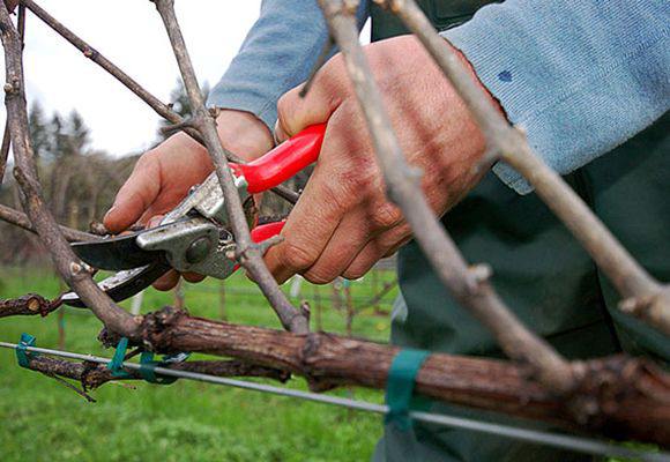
the depth at the metal blade at x=124, y=283? [centimetres]
Answer: 54.9 cm
the depth at the pruning shears? [centimetres]
Answer: 53.8 cm
the depth at the surface at x=319, y=349? [centimetres]
Answer: 37.4 cm
the depth at the surface at x=430, y=170? [centimetres]
Answer: 50.3 cm
the depth at the surface at x=647, y=386? [centimetres]
Answer: 33.3 cm
the depth at the surface at x=309, y=113? [centimetres]
Answer: 52.8 cm
